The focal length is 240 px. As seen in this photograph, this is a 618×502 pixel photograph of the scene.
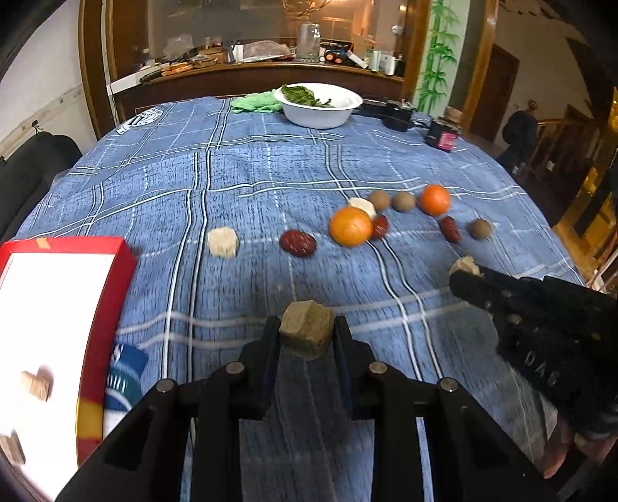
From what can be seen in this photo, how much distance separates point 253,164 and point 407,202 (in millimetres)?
167

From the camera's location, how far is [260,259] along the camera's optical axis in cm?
16.7

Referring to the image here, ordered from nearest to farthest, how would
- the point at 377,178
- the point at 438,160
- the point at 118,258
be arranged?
1. the point at 118,258
2. the point at 377,178
3. the point at 438,160

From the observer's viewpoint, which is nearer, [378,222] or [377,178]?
[378,222]

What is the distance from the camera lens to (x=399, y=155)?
277 mm

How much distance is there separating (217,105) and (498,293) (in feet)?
1.828

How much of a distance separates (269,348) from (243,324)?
0.049 m

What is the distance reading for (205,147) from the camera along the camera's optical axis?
284 mm

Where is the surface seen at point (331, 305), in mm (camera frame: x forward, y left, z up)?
(148, -16, -28)

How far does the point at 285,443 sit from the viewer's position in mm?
95

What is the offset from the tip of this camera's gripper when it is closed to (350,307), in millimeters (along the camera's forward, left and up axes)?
(17, -28, 5)

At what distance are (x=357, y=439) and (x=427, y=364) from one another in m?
0.064

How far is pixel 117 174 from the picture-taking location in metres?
0.229

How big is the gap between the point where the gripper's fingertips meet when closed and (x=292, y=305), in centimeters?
2.2

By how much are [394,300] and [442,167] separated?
263 mm

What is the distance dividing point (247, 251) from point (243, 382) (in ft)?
0.361

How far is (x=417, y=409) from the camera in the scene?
63 mm

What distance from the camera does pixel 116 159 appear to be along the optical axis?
271mm

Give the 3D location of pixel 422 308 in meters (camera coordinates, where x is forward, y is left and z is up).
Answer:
(0.150, -0.081, -0.033)

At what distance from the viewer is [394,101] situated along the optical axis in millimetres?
362

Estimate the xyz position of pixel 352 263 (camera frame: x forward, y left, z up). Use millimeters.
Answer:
(170, -33, -2)

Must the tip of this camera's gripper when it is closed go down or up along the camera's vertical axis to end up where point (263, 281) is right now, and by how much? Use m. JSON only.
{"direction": "up", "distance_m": 0.022}

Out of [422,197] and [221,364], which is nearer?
[221,364]

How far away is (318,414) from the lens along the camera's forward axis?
0.351 ft

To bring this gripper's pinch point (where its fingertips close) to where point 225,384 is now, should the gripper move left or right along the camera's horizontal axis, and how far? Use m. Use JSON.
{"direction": "left", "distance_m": 0.027}

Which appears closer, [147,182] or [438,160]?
[147,182]

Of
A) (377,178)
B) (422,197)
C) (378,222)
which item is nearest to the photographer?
(378,222)
